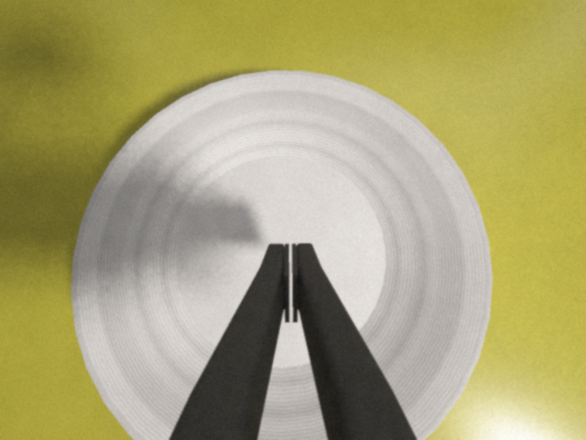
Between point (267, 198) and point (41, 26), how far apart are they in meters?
0.231

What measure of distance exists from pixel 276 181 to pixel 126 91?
131 mm

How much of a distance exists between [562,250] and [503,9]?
0.175 metres

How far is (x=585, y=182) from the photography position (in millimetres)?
163

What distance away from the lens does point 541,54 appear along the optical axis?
183 millimetres

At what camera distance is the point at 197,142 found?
0.165m

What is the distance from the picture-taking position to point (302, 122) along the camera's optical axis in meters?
0.166

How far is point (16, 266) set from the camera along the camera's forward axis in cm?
16.6

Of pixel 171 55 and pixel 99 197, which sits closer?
pixel 99 197

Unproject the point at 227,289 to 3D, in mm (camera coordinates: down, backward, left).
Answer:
(40, -154, 38)

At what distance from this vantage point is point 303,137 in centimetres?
16.8

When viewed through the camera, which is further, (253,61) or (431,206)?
(253,61)

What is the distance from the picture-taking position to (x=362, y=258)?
155mm

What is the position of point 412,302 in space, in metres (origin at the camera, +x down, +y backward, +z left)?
(0.045, -0.143, -0.065)

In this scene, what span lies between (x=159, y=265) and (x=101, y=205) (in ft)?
0.152

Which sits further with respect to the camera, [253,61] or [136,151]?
[253,61]

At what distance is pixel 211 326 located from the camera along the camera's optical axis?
15.0 centimetres
